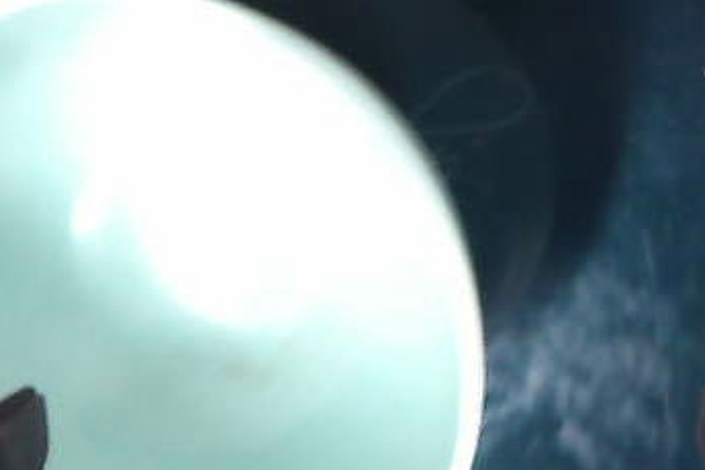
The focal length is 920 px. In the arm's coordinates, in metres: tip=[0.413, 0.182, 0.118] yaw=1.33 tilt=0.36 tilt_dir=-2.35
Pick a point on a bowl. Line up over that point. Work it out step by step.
Bowl: at (144, 319)
Where the gripper would land: (486, 270)
Gap right in the image ≈ -0.076 m
Gap up in the image ≈ -0.017 m
Image right, in the arm's axes = (cos(yaw), sin(yaw)) = (cos(1.33), sin(1.33)) = (0.238, 0.971)
Image up, in the arm's axes = (-sin(yaw), cos(yaw)) = (-0.971, 0.238)
Move = gap right × image right + gap up × image up = -0.076 × (0.238, 0.971) + (-0.017) × (-0.971, 0.238) = (-0.002, -0.078) m
Target = tip + move = (0.413, 0.182) + (-0.002, -0.078) = (0.411, 0.104) m
Distance to move = √((-0.002)² + (-0.078)²) = 0.078 m
Lined up to begin with (within 0.02 m)? 0.078 ≥ 0.02, so no
